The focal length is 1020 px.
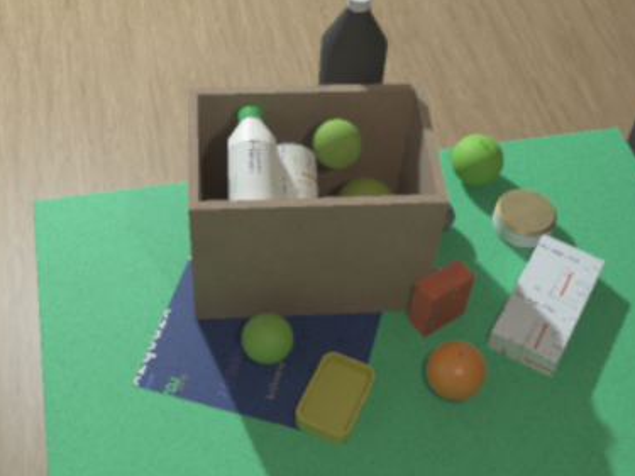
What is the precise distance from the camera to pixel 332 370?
1.281m

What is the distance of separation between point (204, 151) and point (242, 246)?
196mm

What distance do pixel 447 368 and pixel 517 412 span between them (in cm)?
11.4

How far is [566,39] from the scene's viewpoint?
2735 mm

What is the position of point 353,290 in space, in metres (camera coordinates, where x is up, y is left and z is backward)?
(-0.067, -0.045, -1.300)

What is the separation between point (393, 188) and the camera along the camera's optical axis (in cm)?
144.0

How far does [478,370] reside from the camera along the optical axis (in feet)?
4.030

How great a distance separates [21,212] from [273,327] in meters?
1.192

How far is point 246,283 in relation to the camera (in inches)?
49.96

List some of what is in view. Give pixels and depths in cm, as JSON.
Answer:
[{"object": "can", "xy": [524, 217], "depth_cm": 141.4}, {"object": "box", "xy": [441, 297], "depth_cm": 126.4}, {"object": "tray", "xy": [334, 398], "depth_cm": 125.5}]

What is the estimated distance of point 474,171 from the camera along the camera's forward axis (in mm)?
1446

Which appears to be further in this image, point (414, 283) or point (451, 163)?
point (451, 163)

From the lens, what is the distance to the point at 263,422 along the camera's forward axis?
1.234 m

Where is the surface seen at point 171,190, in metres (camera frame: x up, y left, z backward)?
(0.068, 0.209, -1.456)

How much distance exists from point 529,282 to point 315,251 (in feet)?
1.001

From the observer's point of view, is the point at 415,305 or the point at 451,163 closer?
the point at 415,305

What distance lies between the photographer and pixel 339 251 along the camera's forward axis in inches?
48.56
